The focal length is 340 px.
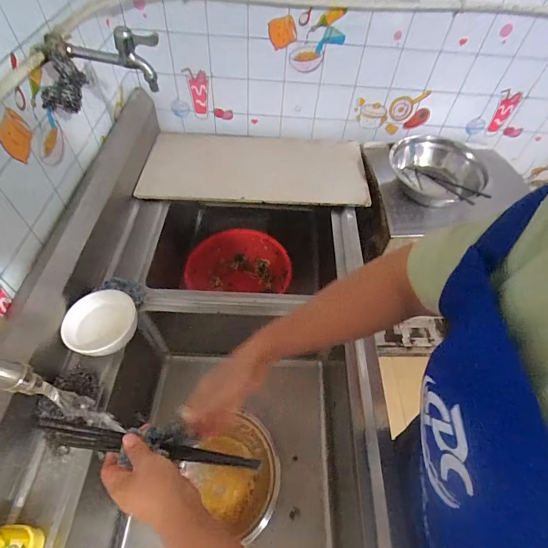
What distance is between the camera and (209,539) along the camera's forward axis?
303mm

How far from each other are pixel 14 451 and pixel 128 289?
1.014ft

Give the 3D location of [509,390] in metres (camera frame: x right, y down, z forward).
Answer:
(0.165, 0.081, 0.238)

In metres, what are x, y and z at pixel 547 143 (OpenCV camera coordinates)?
(0.832, -0.396, 1.027)

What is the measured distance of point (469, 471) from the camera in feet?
0.786

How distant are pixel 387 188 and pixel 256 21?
0.508 metres

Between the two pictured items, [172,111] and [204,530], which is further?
[172,111]

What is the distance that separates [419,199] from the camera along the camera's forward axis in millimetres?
842

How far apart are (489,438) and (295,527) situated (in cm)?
57.9

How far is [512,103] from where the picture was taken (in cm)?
93.2

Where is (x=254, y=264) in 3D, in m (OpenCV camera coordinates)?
(-0.057, -0.030, 1.011)

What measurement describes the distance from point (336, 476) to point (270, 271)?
0.539 m

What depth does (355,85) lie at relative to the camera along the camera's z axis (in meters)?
0.920

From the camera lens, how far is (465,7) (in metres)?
0.743

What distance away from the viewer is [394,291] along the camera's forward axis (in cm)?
41.3

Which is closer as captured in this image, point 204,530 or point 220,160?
point 204,530

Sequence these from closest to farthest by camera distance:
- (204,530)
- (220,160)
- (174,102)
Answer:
(204,530) < (174,102) < (220,160)

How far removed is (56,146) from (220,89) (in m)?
0.506

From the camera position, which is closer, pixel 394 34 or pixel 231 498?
pixel 231 498

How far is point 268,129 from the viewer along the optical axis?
1.034m

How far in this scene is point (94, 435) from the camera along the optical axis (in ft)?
1.270

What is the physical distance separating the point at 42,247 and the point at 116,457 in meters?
0.402

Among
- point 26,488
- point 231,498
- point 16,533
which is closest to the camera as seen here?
point 16,533
